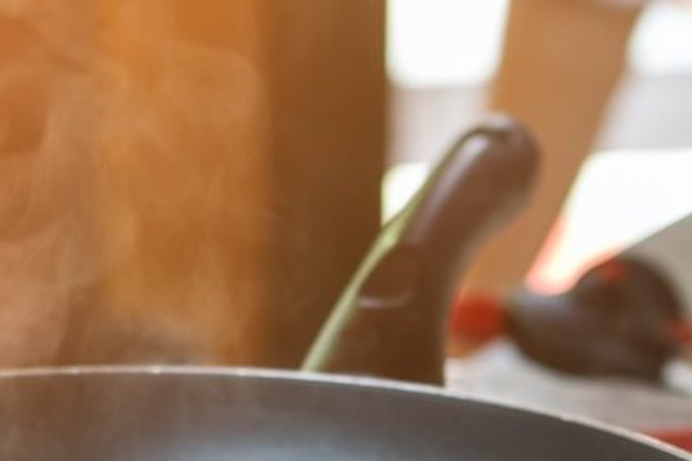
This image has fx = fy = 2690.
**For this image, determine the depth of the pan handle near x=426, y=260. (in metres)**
About 0.705 metres.

